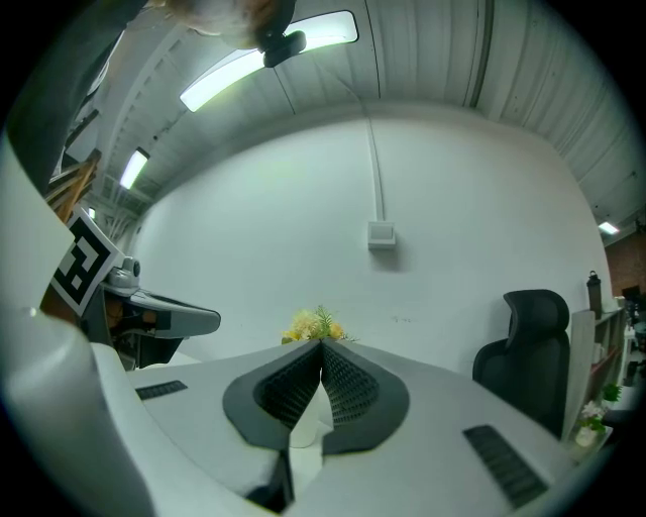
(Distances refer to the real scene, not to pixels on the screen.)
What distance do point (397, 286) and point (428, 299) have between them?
0.360ft

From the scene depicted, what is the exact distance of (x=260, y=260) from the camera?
0.619 meters

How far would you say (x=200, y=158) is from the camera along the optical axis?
1269 mm

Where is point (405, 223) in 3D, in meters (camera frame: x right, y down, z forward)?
(0.295, -0.115, 0.506)

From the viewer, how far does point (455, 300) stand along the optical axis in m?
0.381

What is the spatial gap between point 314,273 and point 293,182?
0.476 metres

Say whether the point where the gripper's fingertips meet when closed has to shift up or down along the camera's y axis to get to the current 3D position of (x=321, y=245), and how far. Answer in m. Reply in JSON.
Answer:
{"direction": "up", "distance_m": 0.088}

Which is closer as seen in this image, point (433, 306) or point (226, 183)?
point (433, 306)

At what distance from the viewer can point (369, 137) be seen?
677 mm

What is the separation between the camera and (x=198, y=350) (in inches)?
21.54

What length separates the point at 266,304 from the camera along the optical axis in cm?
55.0

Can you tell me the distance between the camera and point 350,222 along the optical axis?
0.563m

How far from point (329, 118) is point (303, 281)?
42.18 inches

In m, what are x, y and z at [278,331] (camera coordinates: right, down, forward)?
(-0.165, 0.276, 0.503)

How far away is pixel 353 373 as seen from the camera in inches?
2.74

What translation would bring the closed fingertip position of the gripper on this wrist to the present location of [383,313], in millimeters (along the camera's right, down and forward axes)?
(192, 129, 333)

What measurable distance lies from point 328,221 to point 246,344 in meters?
0.589

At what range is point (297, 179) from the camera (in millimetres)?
707

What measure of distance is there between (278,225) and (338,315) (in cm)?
44.8

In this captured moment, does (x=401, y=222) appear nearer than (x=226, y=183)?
Yes

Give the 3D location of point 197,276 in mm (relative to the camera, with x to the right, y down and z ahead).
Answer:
(-713, 118, 708)

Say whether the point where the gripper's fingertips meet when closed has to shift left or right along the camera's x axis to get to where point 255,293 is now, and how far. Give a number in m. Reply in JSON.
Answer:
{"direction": "left", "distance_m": 0.269}

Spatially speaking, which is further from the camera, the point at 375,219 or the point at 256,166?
the point at 256,166

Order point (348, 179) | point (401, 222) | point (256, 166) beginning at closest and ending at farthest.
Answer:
point (401, 222) < point (348, 179) < point (256, 166)

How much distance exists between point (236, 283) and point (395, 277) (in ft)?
2.101

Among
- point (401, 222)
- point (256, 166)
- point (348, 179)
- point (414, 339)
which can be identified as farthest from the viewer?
point (256, 166)

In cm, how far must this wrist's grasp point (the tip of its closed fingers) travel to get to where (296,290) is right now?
44.7
